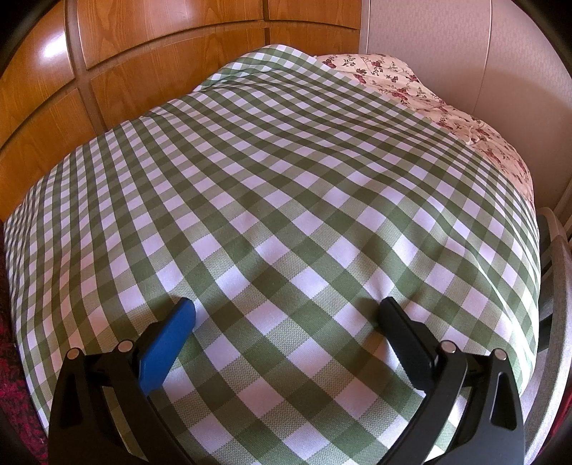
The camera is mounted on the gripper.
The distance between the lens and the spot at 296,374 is 9 cm.
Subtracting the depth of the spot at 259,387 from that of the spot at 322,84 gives 24 cm.
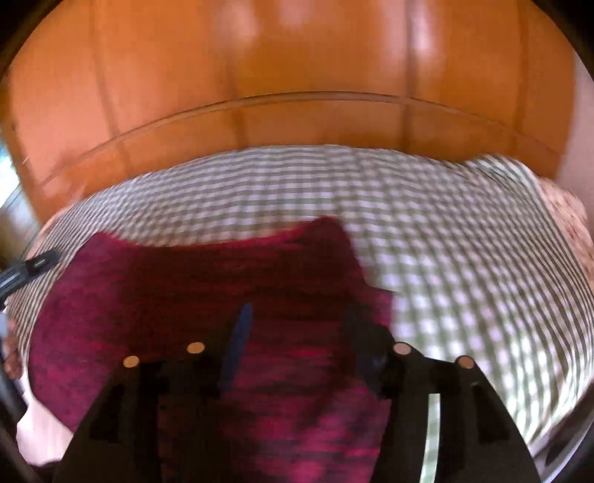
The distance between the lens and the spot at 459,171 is 42 cm.
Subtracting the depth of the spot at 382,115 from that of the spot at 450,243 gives -17 cm.
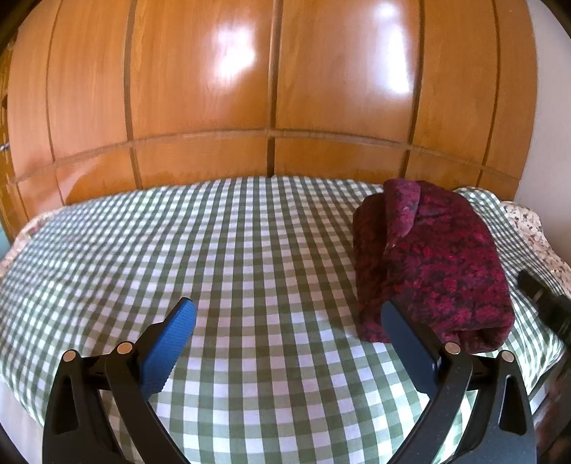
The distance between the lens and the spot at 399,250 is 20 cm.
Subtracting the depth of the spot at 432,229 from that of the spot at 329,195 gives 28 cm.
